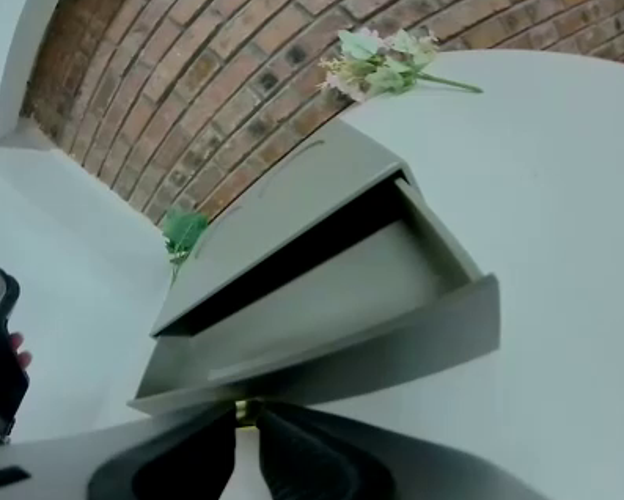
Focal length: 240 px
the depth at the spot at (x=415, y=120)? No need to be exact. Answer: It's roughly 0.26 m from the lens.
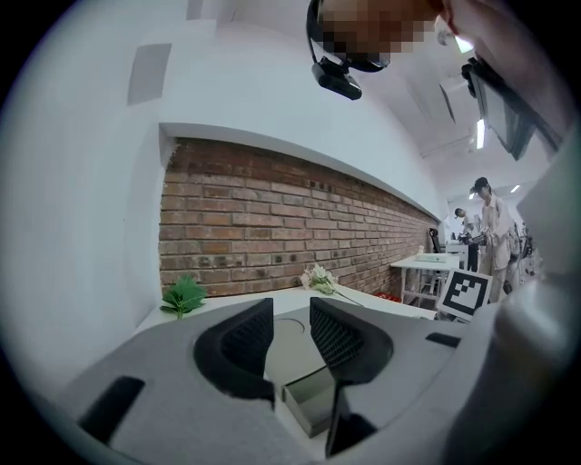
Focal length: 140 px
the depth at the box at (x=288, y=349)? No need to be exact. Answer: It's roughly 0.19 m from the lens.
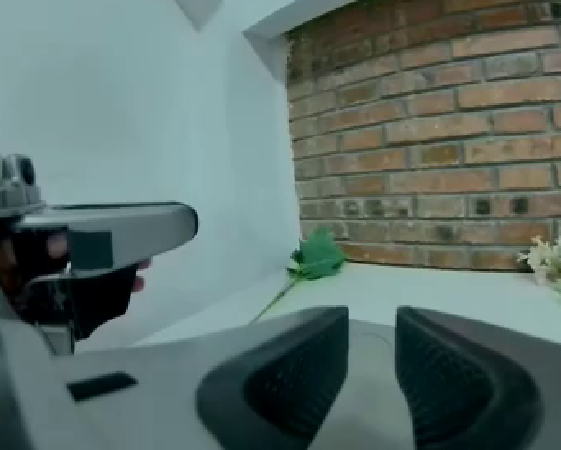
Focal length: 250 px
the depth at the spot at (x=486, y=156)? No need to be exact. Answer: It's roughly 0.36 m from the lens.
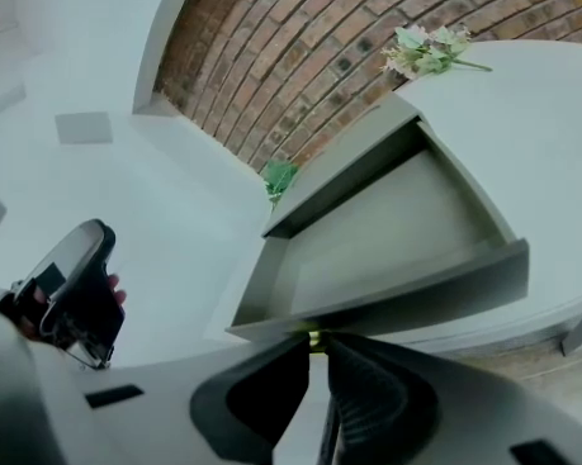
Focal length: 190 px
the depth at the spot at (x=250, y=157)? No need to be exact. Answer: It's roughly 0.74 m from the lens.
